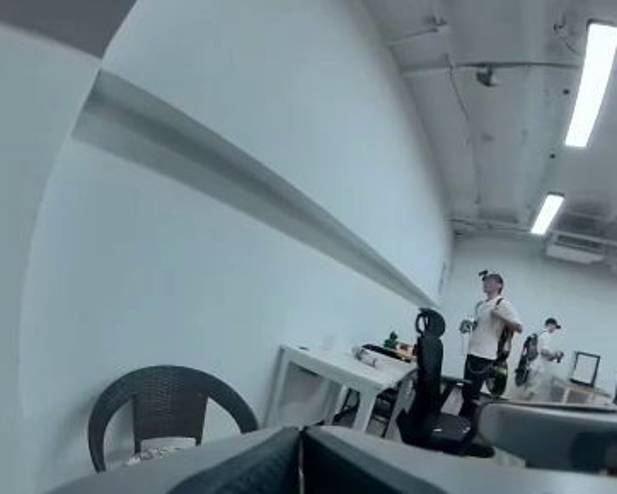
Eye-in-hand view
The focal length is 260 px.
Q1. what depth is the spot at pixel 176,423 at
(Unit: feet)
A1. Approximately 2.4 feet

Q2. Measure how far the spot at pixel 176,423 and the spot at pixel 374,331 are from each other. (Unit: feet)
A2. Approximately 6.7 feet

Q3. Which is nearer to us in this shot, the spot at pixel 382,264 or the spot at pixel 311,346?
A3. The spot at pixel 311,346

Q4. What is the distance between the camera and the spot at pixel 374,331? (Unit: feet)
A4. Approximately 7.9 feet

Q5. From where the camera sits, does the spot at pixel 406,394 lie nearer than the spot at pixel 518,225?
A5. Yes

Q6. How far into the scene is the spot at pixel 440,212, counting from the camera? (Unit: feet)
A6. Approximately 11.9 feet

